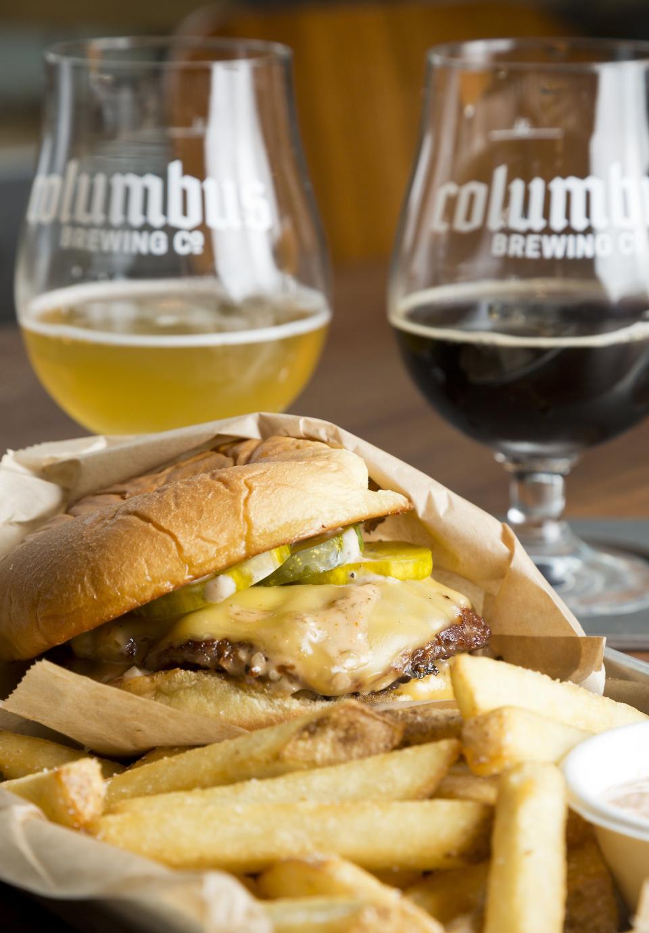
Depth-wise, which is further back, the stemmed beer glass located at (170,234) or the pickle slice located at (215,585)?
The stemmed beer glass.
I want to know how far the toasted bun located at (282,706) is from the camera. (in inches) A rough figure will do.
18 in.
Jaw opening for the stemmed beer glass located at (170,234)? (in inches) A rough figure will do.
3 in.
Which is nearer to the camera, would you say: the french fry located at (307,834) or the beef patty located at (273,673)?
The french fry.
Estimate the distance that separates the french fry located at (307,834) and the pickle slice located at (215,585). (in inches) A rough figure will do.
3 in.
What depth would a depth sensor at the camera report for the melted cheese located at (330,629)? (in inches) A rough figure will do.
18 in.
